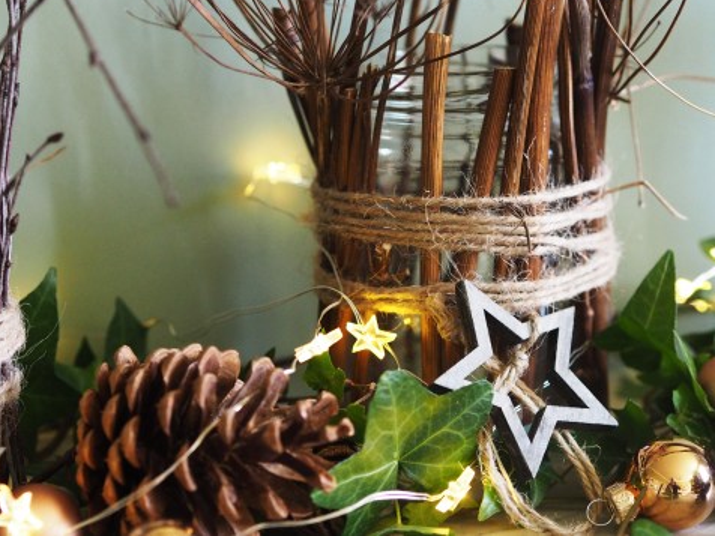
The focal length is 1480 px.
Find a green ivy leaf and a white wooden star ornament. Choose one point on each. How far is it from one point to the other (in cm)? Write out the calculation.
Green ivy leaf: pixel (42, 367), depth ≈ 54.6 cm
White wooden star ornament: pixel (558, 376), depth ≈ 50.4 cm
Offset in the image plane ≈ 18.2 cm
Depth offset = 54.6 - 50.4 = 4.2 cm
Distance = √(offset in the image plane² + depth offset²) = √(18.2² + 4.2²) = 18.7 cm
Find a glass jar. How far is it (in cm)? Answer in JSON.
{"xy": [409, 140], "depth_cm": 53.7}
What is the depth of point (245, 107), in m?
0.611
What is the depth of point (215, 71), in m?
0.605
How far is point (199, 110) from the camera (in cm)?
60.6
